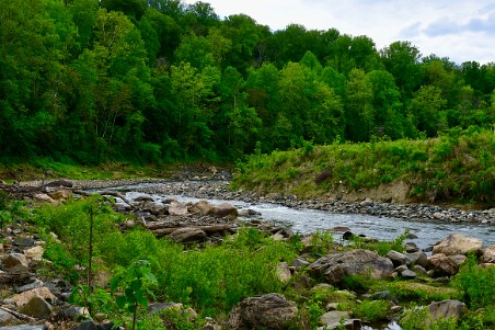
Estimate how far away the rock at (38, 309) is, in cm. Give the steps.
Edge pixels: (19, 309), (52, 309)
Real size ≈ 36.1 cm
Size in the image = 52 - 19 = 33 px
Focal length ≈ 500 px
Depth = focal length · real size / size in the image = 500 · 36.1 / 33 = 547.0 cm
